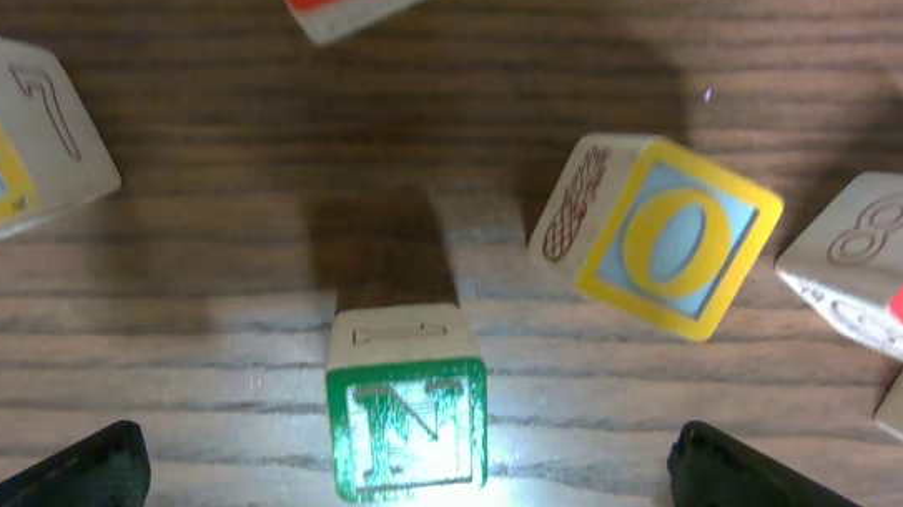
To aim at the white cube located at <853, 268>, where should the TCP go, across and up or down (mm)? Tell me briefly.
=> Roughly 93 mm right and 23 mm up.
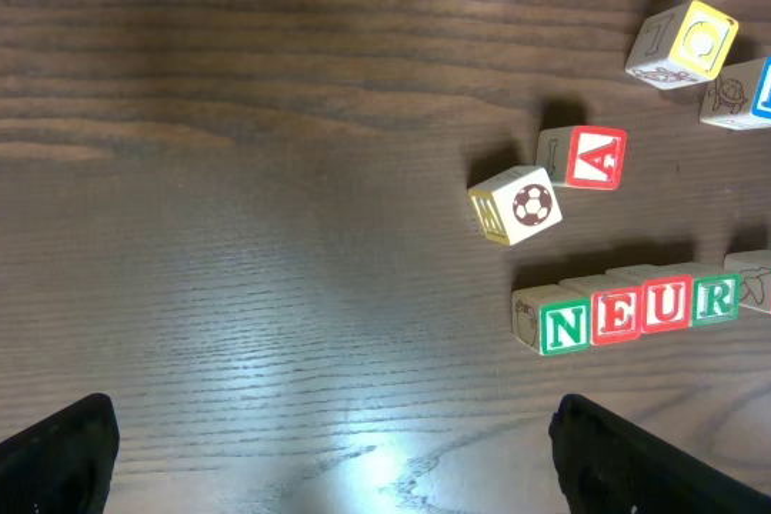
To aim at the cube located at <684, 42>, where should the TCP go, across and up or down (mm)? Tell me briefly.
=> Roughly 176 mm right and 68 mm up.
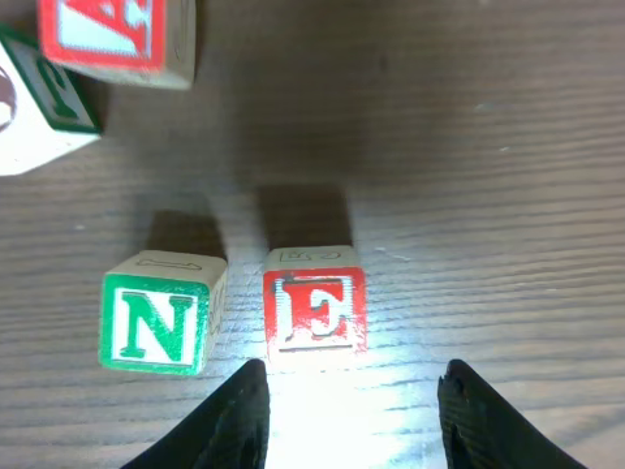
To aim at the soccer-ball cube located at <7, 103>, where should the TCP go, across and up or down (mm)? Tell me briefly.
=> Roughly 87 mm left and 55 mm up.
